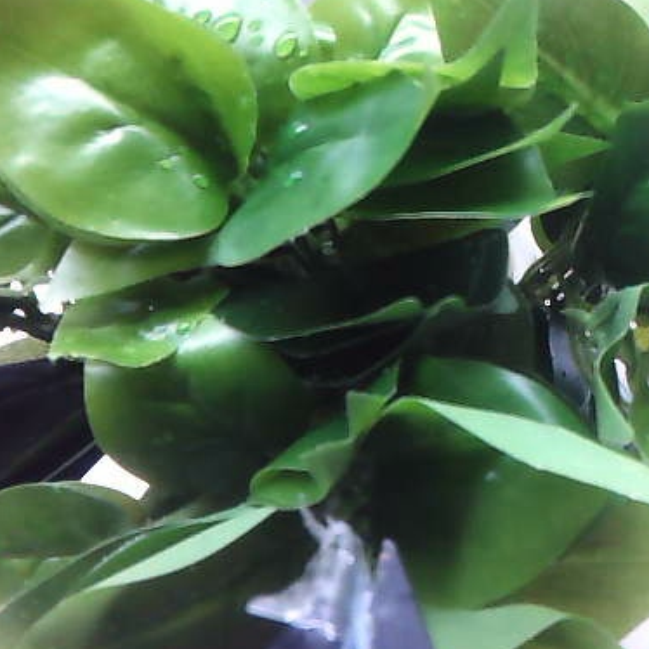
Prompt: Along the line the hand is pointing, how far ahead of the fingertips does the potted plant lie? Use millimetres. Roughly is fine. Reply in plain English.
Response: Counting only the direction the gripper points, the potted plant is ahead of the jaw tips by 90mm.

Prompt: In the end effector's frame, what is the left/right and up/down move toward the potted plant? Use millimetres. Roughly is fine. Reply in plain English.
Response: In the plane perpendicular to the gripper's axis, the tool must move to align with the potted plant by 35mm to the left and 8mm up.

